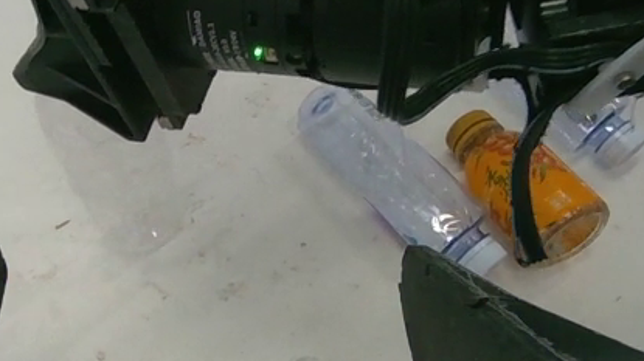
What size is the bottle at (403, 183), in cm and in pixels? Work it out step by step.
True size: about 19.5 cm
Opposite edges: (310, 93), (491, 268)
Size in the image = sqrt((491 - 310)^2 + (268 - 93)^2) = 252 px
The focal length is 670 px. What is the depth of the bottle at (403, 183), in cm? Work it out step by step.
Distance = focal length * true size / size in the image = 670 * 19.5 / 252 = 51.8 cm
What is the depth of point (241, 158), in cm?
54.3
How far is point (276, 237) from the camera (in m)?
0.507
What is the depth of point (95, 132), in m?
0.561
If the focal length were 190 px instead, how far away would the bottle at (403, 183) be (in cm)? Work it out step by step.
Distance = focal length * true size / size in the image = 190 * 19.5 / 252 = 14.7 cm
